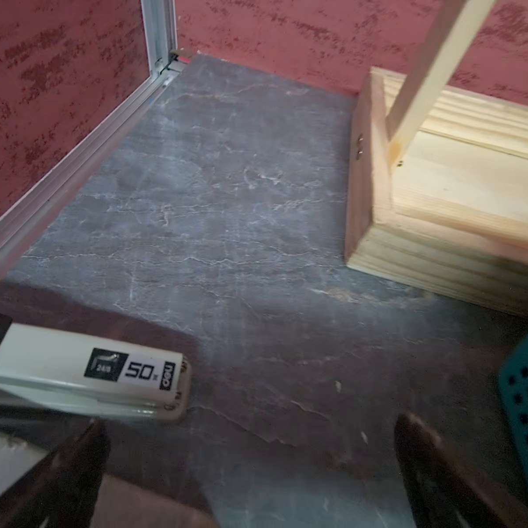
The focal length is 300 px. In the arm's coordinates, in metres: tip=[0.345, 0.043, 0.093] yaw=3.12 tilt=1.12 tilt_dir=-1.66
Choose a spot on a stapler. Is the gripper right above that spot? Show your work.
Stapler: at (89, 370)
Where the gripper would land: (231, 458)
Gap right in the picture ≈ -0.071 m
Gap up in the picture ≈ 0.028 m
Picture right, in the arm's axes = (cos(yaw), sin(yaw)) = (cos(3.12), sin(3.12)) = (-1.000, 0.022)
Picture up, in the arm's axes = (-sin(yaw), cos(yaw)) = (-0.022, -1.000)
Move = gap right × picture right + gap up × picture up = -0.071 × (-1.000, 0.022) + 0.028 × (-0.022, -1.000) = (0.070, -0.030) m
New position = tip + move = (0.345, 0.043) + (0.070, -0.030) = (0.415, 0.013) m
Length of the move = √(0.070² + (-0.030)²) = 0.076 m
Lined up (within 0.02 m)? 0.076 ≥ 0.02, so no
